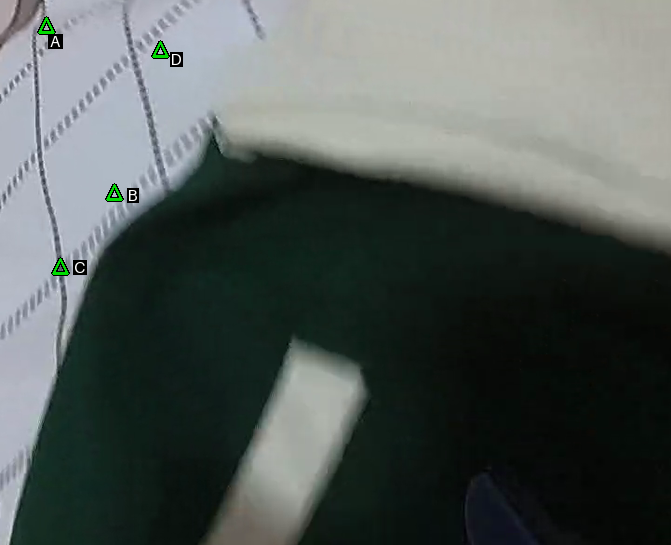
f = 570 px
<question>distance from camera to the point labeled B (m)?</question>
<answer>0.207</answer>
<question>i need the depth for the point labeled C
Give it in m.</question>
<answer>0.202</answer>
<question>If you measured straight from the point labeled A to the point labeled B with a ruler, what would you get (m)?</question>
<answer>0.122</answer>
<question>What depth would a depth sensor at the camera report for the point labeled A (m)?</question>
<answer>0.249</answer>
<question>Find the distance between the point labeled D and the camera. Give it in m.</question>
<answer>0.223</answer>
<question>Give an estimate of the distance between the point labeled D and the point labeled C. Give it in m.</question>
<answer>0.101</answer>
